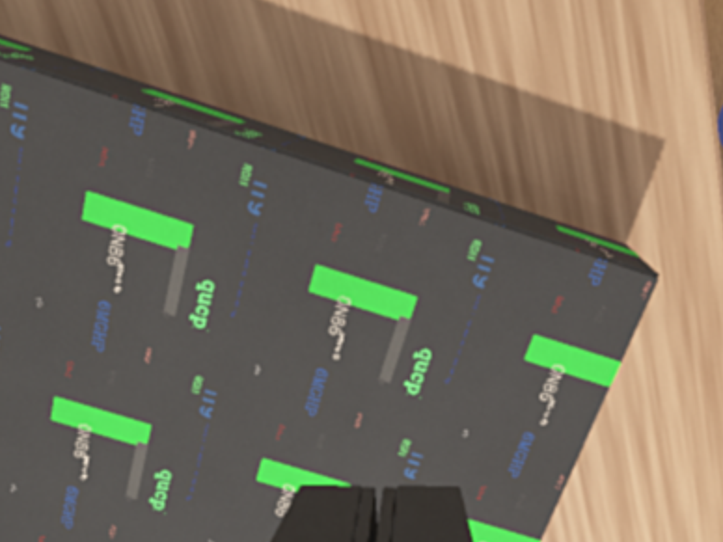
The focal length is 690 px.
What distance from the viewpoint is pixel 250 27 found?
0.191 metres

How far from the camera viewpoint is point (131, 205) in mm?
171

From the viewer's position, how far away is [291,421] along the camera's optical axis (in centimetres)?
18.0

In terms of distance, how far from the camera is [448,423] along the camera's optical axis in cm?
17.4

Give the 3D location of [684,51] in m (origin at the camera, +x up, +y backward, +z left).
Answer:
(0.057, -0.177, -0.085)

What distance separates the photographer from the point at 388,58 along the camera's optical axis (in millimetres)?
188

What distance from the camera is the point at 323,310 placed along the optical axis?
0.561ft

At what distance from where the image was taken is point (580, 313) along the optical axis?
0.533 ft

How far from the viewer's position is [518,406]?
17.0 centimetres

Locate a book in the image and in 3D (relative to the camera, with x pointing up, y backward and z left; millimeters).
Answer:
(179, 321), at (-13, -177, 45)
